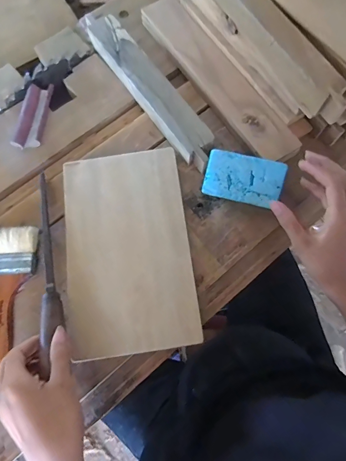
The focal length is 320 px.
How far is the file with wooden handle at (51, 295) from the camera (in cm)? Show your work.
Edge pixels: (43, 172), (42, 379)
Actual size: about 26.3 cm
Apparent size = sqrt((43 - 42)^2 + (379 - 172)^2) = 207 px
Distance = focal length * actual size / apparent size = 320 * 26.3 / 207 = 40.7 cm
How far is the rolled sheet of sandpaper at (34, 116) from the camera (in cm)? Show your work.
Edge pixels: (50, 84), (30, 147)
Actual size: about 10.0 cm
Apparent size = sqrt((50 - 30)^2 + (147 - 84)^2) = 66 px
Distance = focal length * actual size / apparent size = 320 * 10.0 / 66 = 48.5 cm
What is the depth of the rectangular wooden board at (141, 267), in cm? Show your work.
Edge pixels: (106, 156), (136, 354)
Actual size: about 26.2 cm
Apparent size = sqrt((136 - 106)^2 + (354 - 156)^2) = 200 px
Distance = focal length * actual size / apparent size = 320 * 26.2 / 200 = 41.9 cm
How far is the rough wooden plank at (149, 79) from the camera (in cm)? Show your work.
Edge pixels: (88, 15), (199, 148)
Actual size: about 26.2 cm
Apparent size = sqrt((199 - 88)^2 + (148 - 15)^2) = 173 px
Distance = focal length * actual size / apparent size = 320 * 26.2 / 173 = 48.5 cm
